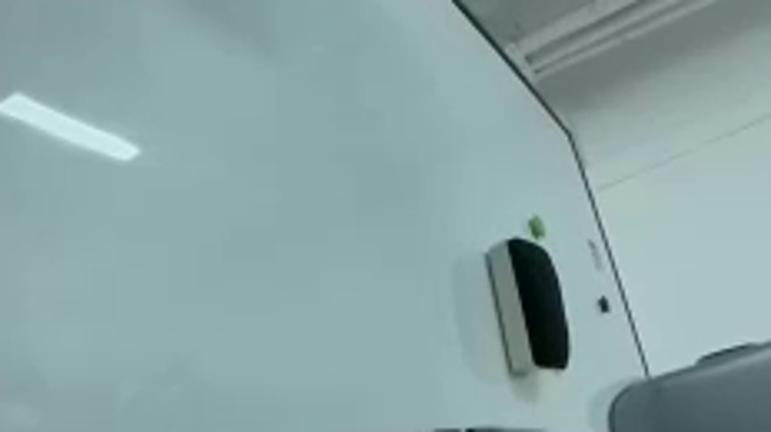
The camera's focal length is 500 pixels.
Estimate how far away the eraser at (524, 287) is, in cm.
41.5
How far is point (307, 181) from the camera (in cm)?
26.6
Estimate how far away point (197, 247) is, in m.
0.188
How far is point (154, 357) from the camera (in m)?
0.153
